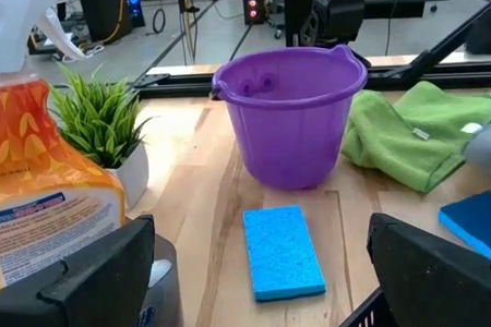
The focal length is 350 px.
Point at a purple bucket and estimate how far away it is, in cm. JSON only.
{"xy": [287, 87], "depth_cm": 47.1}
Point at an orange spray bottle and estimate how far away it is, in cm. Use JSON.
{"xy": [25, 202], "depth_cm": 21.0}
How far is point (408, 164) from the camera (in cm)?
41.5
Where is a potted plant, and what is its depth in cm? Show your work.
Position in the image: (98, 107)
Edge pixels: (65, 77), (148, 167)
Apparent size = sqrt((148 - 65)**2 + (167 - 77)**2) = 122 px
Physical size ~ 13.8 cm
Depth = focal length * physical size / apparent size = 350 * 13.8 / 122 = 39.6 cm
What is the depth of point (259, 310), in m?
0.302
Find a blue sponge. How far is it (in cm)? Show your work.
Position in the image: (285, 267)
Edge pixels: (249, 257), (312, 248)
Apparent size = sqrt((312 - 249)**2 + (257 - 248)**2) = 64 px
Physical size ~ 6.0 cm
Depth = focal length * physical size / apparent size = 350 * 6.0 / 64 = 32.8 cm
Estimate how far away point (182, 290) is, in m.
0.328
